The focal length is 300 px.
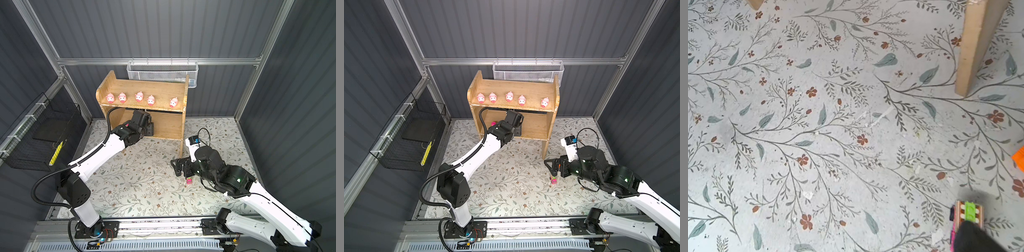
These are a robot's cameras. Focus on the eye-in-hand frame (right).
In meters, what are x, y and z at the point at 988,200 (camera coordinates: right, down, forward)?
(0.140, 0.071, 0.375)

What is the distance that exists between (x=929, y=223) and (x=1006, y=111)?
15.5 cm

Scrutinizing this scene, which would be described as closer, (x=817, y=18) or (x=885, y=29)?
(x=885, y=29)

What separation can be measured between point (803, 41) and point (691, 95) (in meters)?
0.231

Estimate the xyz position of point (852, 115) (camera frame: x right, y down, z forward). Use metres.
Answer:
(-0.007, -0.016, 0.432)

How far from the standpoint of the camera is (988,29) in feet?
1.025

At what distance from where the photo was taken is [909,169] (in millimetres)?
400

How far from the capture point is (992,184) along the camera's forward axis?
37.8 cm

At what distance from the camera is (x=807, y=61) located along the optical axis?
18.57 inches

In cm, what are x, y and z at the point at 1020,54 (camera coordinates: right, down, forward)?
(20.4, -8.8, 40.5)

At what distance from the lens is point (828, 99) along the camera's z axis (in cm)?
44.6

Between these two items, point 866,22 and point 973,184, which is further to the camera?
point 866,22

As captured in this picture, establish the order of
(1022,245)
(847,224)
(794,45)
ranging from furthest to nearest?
(794,45) > (847,224) > (1022,245)

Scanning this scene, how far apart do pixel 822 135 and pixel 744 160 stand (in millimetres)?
128

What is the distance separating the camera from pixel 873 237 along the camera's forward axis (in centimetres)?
38.9

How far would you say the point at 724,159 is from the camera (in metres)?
0.459

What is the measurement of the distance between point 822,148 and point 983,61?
0.240 meters

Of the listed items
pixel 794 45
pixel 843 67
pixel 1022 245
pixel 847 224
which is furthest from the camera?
pixel 794 45

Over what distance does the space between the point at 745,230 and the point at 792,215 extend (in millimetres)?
72

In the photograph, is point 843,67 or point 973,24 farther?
point 843,67

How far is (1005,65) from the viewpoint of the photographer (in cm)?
40.6

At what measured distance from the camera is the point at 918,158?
1.315 ft

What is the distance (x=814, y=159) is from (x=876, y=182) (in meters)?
0.089
